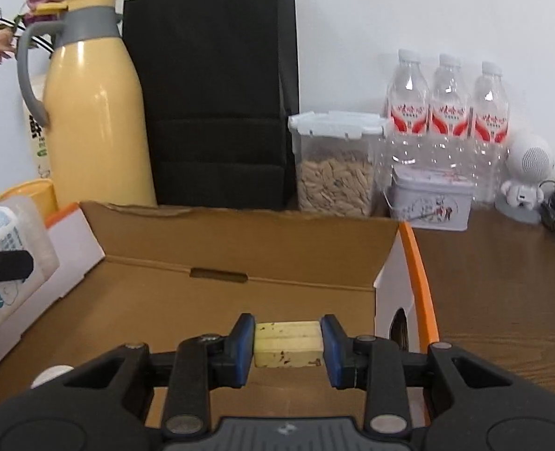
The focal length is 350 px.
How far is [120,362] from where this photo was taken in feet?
0.264

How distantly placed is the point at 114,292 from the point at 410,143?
1.363ft

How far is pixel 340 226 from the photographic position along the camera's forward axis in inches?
10.95

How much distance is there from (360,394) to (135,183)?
1.155ft

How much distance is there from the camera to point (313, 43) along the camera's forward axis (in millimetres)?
477

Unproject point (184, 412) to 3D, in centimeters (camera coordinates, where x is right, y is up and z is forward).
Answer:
(-1.9, -3.6, 5.9)

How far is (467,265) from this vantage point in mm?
333

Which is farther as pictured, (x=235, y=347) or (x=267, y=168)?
(x=267, y=168)

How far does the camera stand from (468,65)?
426 mm

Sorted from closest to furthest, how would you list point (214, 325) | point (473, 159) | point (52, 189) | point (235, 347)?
point (235, 347) → point (214, 325) → point (52, 189) → point (473, 159)

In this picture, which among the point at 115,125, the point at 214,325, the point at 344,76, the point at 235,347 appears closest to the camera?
the point at 235,347

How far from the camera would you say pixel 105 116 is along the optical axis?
0.354 meters

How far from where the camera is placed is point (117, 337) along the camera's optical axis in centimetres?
25.1

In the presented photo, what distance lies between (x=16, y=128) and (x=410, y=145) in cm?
89.4

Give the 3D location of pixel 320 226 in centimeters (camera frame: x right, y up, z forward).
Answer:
(3.5, -0.1, 28.2)

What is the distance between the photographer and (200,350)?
8.9cm

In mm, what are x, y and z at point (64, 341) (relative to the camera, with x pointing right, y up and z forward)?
(-180, -95, 241)

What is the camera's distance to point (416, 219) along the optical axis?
41.2 centimetres

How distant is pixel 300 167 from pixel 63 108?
0.302m

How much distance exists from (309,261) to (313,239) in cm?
2.2

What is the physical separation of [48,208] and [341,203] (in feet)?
1.271

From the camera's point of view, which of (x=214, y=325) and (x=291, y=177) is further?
(x=291, y=177)

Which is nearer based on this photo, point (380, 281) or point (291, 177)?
point (380, 281)
